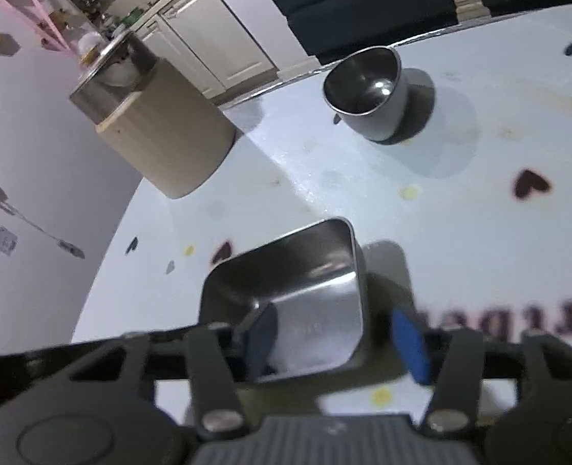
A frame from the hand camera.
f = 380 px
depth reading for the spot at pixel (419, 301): 23.5cm
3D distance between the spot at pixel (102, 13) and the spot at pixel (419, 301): 353.1cm
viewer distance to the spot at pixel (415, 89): 35.1cm
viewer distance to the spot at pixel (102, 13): 263.6cm
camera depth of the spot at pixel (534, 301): 18.6cm
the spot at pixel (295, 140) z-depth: 42.4cm
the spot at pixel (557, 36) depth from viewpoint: 27.0cm
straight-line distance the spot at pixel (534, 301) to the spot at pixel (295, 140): 31.0cm
